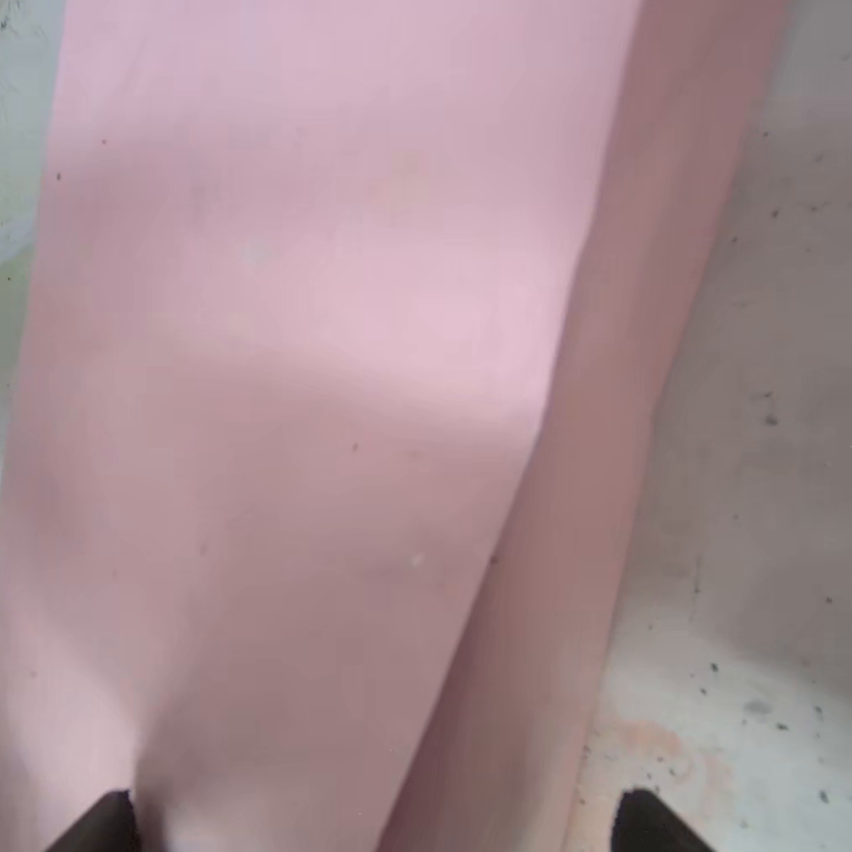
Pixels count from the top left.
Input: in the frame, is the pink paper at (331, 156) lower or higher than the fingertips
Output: higher
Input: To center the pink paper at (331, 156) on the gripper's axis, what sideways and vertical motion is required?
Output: left: 4 millimeters and up: 91 millimeters
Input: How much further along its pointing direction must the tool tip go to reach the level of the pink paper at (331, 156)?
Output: 14 millimeters
